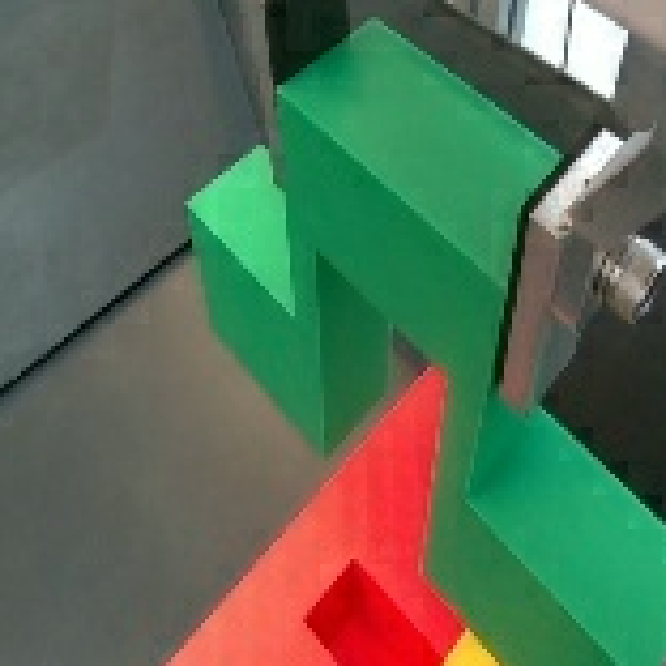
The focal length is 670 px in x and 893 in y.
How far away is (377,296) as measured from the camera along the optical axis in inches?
5.96

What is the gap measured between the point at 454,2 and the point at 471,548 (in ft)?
1.02

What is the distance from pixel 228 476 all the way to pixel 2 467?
0.459 feet

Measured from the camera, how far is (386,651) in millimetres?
338

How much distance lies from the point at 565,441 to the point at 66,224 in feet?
1.31

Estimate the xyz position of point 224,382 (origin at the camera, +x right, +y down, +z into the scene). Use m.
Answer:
(-0.072, 0.025, 0.447)

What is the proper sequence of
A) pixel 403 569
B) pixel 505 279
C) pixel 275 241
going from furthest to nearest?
pixel 403 569, pixel 275 241, pixel 505 279

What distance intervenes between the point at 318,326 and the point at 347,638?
201 millimetres

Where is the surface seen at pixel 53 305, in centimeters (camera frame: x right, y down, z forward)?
(-18.9, -1.3, 46.5)

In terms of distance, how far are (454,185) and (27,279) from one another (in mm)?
399

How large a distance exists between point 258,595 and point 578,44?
11.96 inches

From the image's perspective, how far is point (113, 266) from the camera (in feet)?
1.59

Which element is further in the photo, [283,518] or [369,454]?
[283,518]

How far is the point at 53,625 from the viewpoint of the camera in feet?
1.19

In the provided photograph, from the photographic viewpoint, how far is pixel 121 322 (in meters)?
0.48

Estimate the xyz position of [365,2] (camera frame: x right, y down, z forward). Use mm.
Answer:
(22, -162, 445)

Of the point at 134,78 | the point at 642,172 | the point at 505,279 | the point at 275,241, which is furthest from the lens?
the point at 134,78

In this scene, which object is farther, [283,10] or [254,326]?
[254,326]

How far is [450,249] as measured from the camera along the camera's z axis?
12.5cm

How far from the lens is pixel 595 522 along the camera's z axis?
15.5 centimetres

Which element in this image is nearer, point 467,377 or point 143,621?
point 467,377

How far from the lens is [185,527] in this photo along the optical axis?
392 millimetres

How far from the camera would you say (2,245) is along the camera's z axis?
0.45 metres
